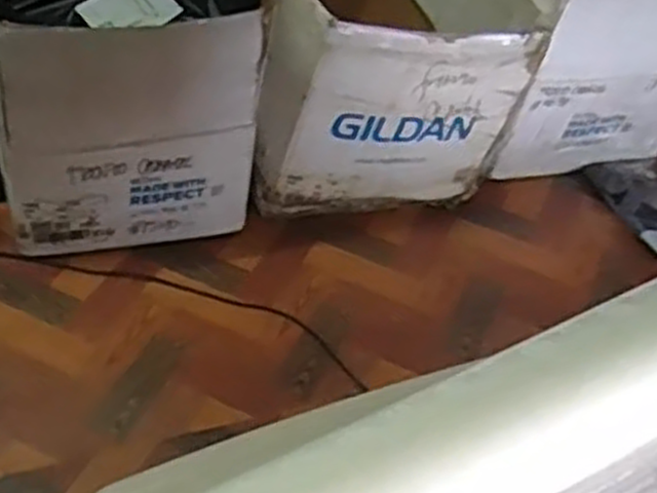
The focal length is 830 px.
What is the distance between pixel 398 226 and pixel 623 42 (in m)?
0.498

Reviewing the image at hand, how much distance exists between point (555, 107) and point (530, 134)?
0.224 feet

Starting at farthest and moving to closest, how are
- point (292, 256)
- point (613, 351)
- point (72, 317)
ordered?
point (292, 256)
point (72, 317)
point (613, 351)

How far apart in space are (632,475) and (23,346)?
3.321 feet

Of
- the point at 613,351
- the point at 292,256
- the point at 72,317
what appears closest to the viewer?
the point at 613,351

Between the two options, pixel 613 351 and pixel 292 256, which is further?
pixel 292 256

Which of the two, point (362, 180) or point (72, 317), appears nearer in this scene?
point (72, 317)

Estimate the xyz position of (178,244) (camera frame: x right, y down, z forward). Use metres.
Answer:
(-0.272, -0.003, 1.473)

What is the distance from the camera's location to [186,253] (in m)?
1.459

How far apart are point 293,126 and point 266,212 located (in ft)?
0.674

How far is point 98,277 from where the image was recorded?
139.1cm

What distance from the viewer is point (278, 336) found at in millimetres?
1361

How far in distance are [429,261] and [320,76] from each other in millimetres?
413

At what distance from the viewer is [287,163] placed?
1438 millimetres

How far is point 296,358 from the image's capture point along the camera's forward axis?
1.335 m

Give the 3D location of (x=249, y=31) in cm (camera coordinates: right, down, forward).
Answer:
(-11.7, -31.4, 122.3)

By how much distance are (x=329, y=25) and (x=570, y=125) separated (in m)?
0.615

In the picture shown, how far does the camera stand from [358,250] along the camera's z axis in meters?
1.523

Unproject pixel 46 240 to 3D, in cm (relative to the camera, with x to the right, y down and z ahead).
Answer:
(-48.0, -1.1, 136.3)

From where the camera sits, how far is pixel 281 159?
143.8 cm

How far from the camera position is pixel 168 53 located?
1197 millimetres

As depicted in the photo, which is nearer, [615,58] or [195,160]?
[195,160]

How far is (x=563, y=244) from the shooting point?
1604 millimetres
